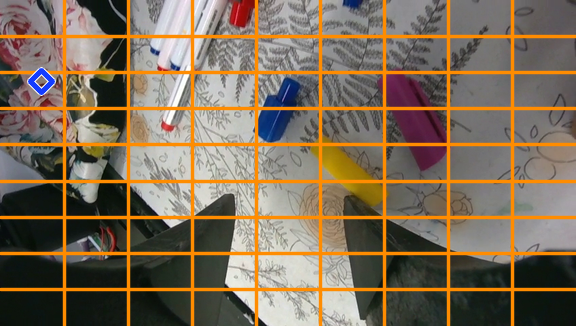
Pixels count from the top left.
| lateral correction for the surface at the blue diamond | left |
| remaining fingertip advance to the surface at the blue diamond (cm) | 11.3 |
